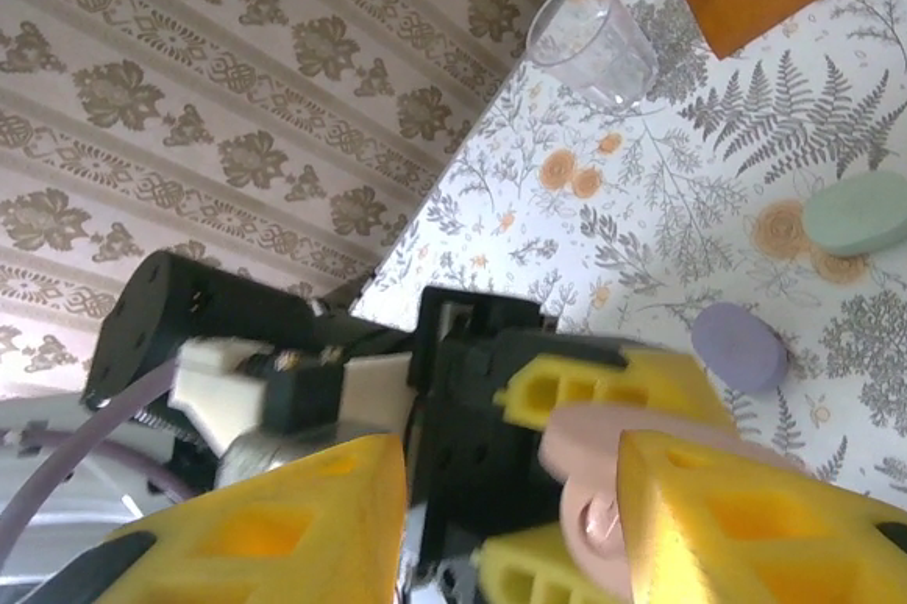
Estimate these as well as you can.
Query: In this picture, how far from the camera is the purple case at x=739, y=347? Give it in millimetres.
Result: 359 mm
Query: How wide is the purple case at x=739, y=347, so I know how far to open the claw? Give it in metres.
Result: 0.041 m
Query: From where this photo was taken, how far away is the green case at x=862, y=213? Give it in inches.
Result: 13.4 in
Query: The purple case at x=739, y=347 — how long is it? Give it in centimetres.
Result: 6.1 cm
